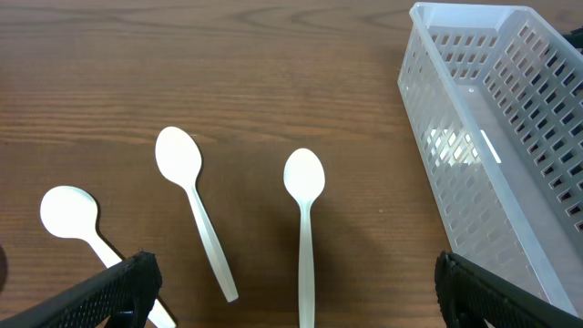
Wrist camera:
Where is the white basket near x=490, y=76 relative to my fingertips, in my own frame?
A. 233 millimeters to the left, 14 millimeters up and 287 millimeters forward
B. 233 millimeters to the right, 14 millimeters up and 287 millimeters forward
B.
What distance lies between the white spoon near x=67, y=205 and the tips of the gripper?
A. 503 millimeters
B. 2245 millimeters
C. 238 millimeters
D. 1063 millimeters
C.
How far is it from the fingertips to the white utensil near x=304, y=180?
A. 534 millimeters
B. 304 millimeters
C. 173 millimeters
C.
